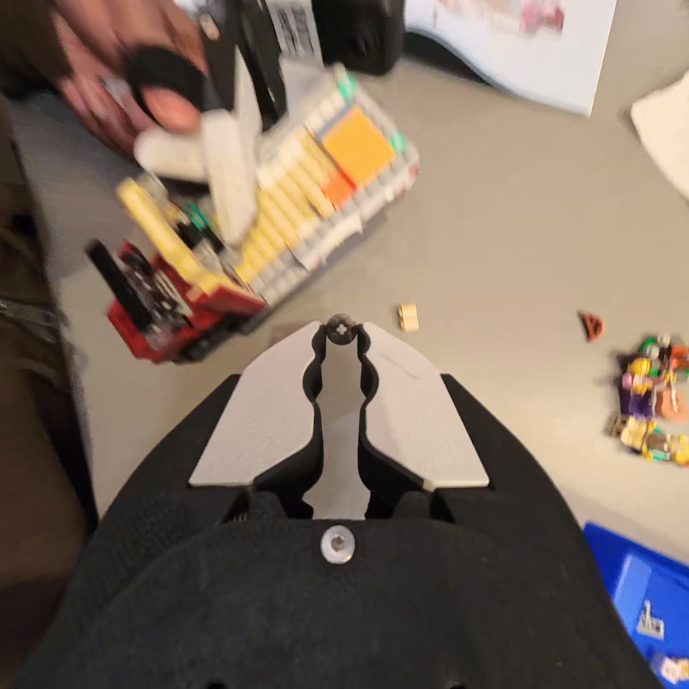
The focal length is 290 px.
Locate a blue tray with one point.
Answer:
[648, 604]

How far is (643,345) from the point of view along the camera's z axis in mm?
198

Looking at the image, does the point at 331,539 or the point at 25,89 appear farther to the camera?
the point at 25,89

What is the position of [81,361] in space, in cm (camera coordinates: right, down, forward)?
(-19.0, 1.2, 20.9)

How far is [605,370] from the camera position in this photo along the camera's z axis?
0.198m

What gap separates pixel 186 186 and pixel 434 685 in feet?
0.676

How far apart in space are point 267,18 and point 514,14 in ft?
0.653

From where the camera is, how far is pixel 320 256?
0.532 ft

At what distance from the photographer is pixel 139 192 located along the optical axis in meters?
0.119

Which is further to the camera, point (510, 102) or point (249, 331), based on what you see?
point (510, 102)

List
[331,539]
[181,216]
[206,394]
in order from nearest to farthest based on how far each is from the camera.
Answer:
1. [331,539]
2. [181,216]
3. [206,394]

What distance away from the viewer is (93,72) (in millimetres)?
174

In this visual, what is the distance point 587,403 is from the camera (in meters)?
0.195

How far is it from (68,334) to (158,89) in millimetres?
179

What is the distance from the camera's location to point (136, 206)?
11.6cm

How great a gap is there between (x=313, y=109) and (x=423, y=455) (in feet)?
0.582

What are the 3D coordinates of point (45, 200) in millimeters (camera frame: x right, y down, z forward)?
(-238, -114, 230)

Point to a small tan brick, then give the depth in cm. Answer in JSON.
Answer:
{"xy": [409, 317], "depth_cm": 20.1}

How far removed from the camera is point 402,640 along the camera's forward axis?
0.131ft
